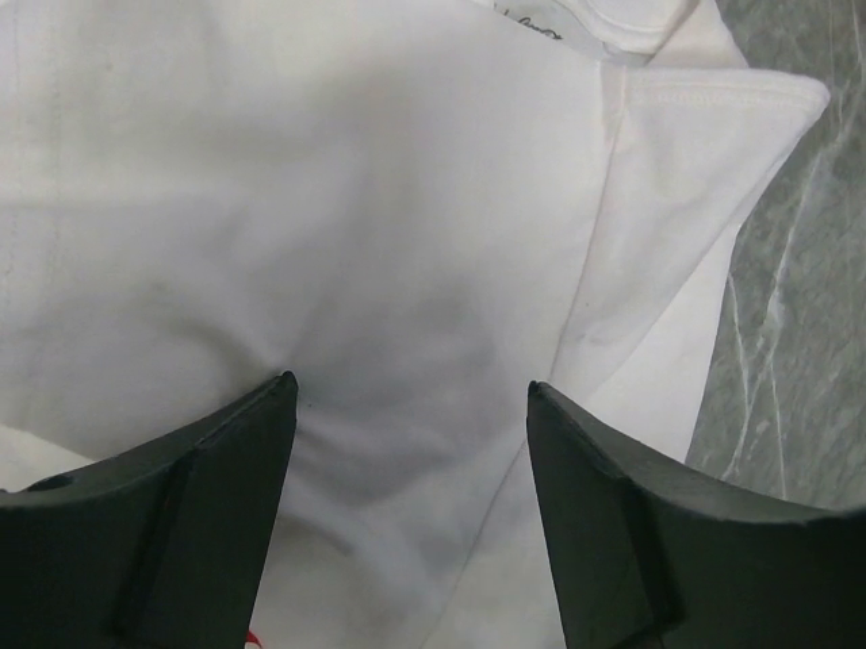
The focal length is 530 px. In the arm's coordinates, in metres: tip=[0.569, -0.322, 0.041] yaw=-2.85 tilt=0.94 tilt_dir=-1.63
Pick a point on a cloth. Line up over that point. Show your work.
Cloth: at (422, 206)
Spot straight below the gripper: (387, 383)
Gap right in the image: about 0.009 m
Gap up in the image: about 0.056 m
Image right, in the arm's axes = (cos(yaw), sin(yaw)) = (cos(-2.85), sin(-2.85)) = (-0.958, -0.287)
Image up, in the arm's axes = (-sin(yaw), cos(yaw)) = (0.287, -0.958)
Move = gap right * image right + gap up * image up = 0.009 * (-0.958, -0.287) + 0.056 * (0.287, -0.958) = (0.007, -0.056) m
Goal = tip + move = (0.569, -0.322) + (0.007, -0.056) = (0.576, -0.378) m
Length of the move = sqrt(0.007^2 + (-0.056)^2) = 0.056 m
Lined up already (within 0.02 m)? 0.056 >= 0.02, so no
